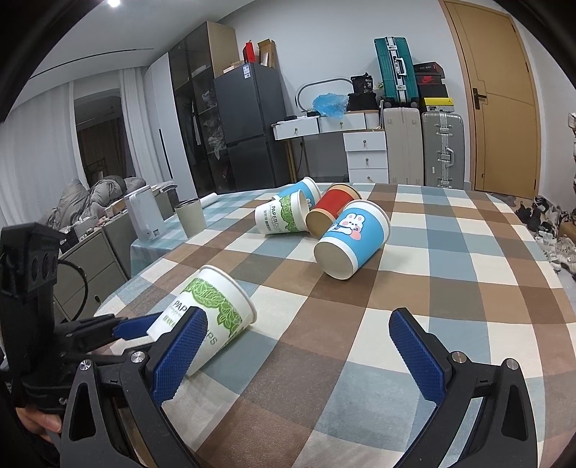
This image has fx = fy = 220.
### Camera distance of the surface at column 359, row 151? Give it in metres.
1.777m

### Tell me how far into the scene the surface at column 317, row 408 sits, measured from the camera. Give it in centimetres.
13.5cm

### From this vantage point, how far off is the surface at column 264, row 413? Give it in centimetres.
13.6cm

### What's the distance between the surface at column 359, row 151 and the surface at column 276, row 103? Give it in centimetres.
125.1cm

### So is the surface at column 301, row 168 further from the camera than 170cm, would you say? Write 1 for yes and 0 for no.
1

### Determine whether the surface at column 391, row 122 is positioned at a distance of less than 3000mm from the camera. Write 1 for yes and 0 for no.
1

